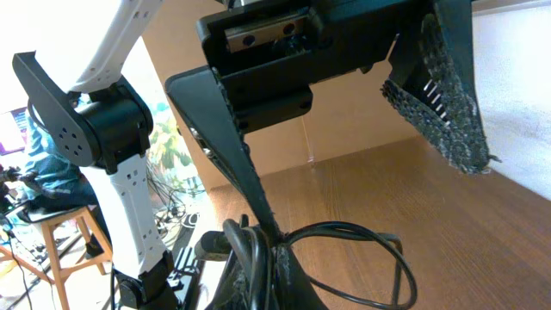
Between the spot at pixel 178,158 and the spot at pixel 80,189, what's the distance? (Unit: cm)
around 117.6 centimeters
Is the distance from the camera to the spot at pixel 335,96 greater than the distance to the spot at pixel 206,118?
yes
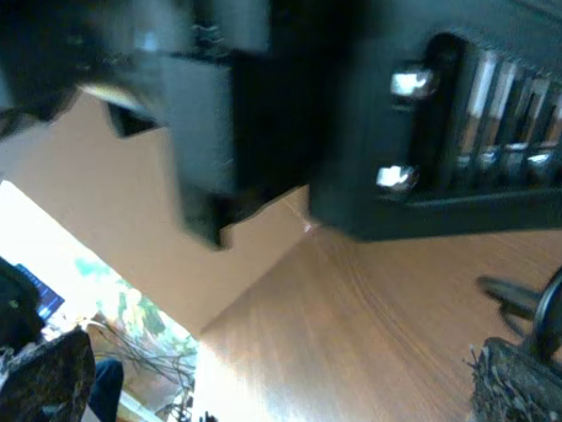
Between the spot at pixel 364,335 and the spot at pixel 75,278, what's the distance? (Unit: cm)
around 235.8 centimeters
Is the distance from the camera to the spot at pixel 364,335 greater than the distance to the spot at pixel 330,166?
yes
